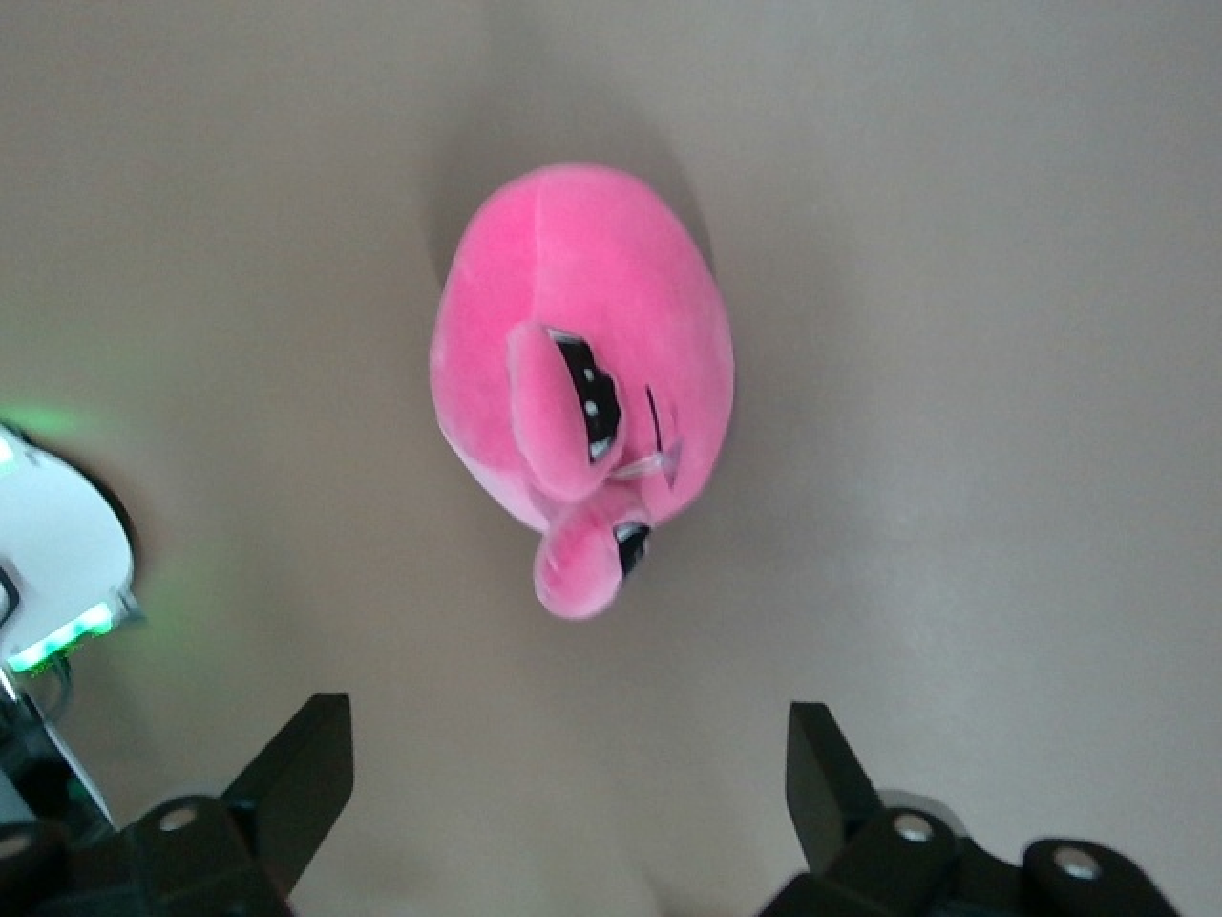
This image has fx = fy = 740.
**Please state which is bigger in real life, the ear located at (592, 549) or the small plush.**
The small plush.

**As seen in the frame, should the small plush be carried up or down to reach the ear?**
Down.

